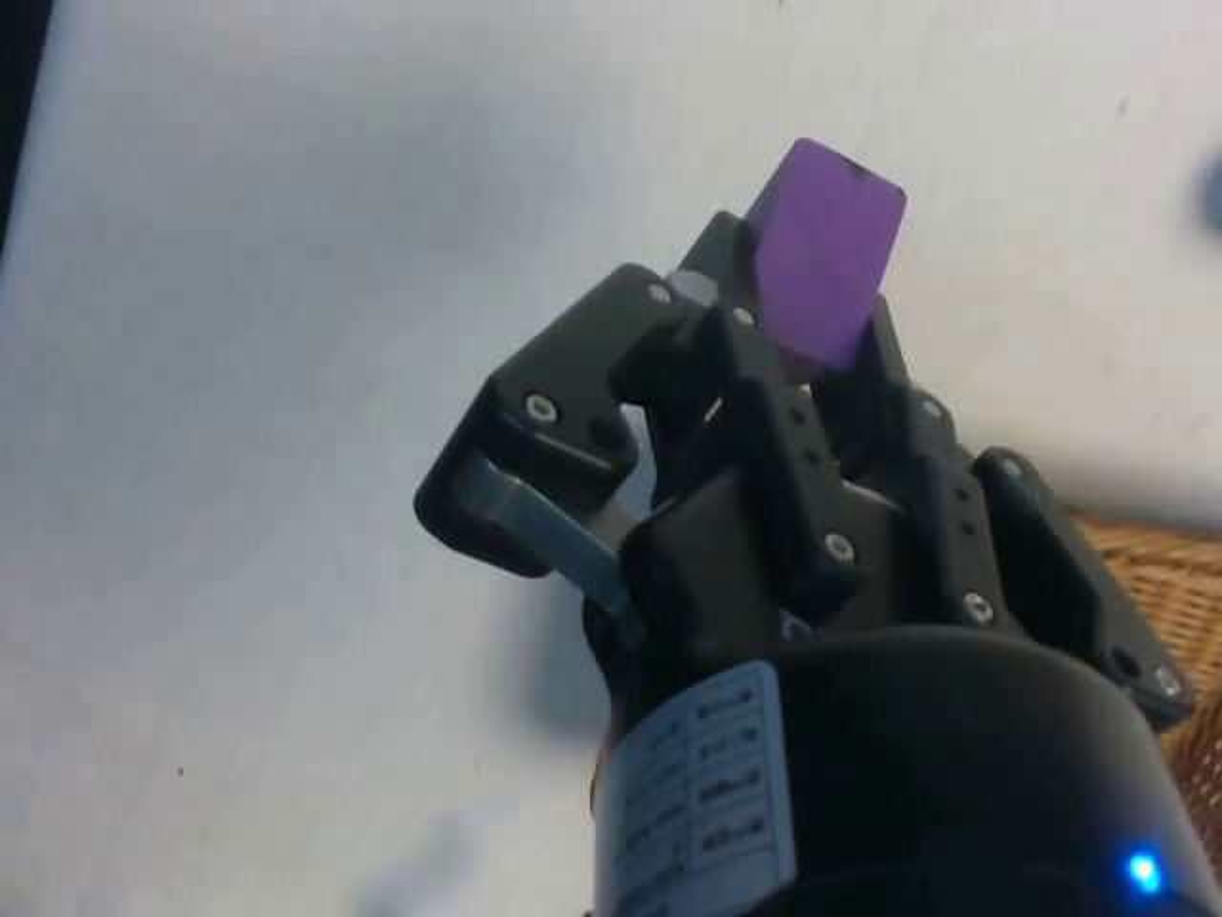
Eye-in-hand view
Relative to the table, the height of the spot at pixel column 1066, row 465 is 0.0 cm.
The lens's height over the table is 35.9 cm.
